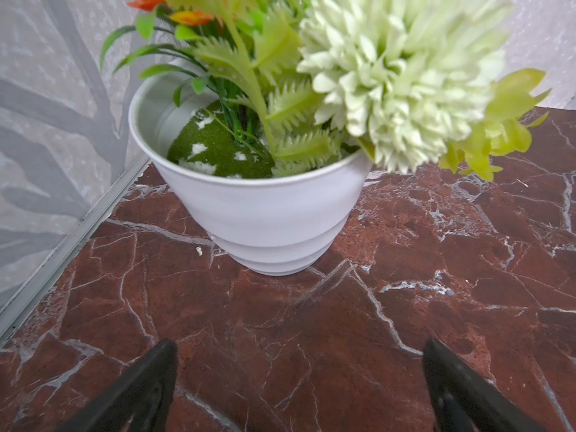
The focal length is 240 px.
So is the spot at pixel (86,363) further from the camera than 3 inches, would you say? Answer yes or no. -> yes
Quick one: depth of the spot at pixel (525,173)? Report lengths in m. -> 0.244 meters
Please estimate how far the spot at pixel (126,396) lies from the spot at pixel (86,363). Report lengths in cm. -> 13.1 centimeters
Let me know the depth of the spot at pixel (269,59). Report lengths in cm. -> 7.3 centimeters
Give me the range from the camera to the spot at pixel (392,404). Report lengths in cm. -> 14.0 centimeters
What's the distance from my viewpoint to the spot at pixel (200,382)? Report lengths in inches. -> 6.0 inches
